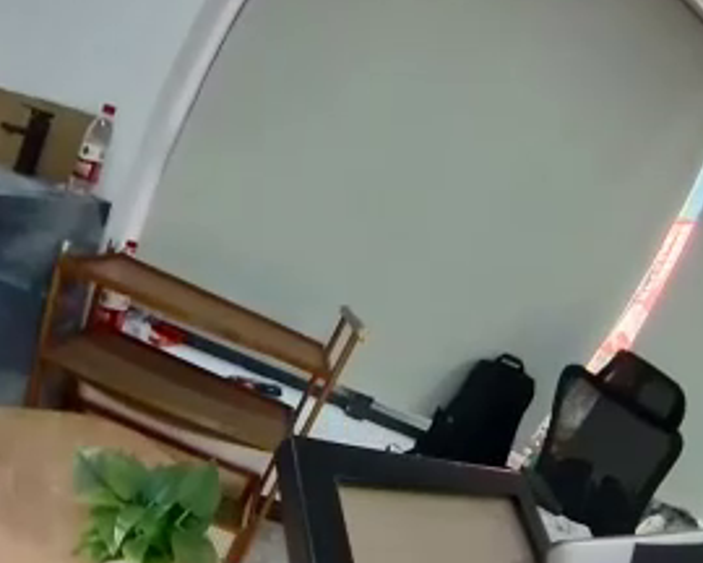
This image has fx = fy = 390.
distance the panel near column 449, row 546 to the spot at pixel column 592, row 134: 1653 millimetres
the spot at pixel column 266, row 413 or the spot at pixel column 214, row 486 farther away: The spot at pixel column 266, row 413
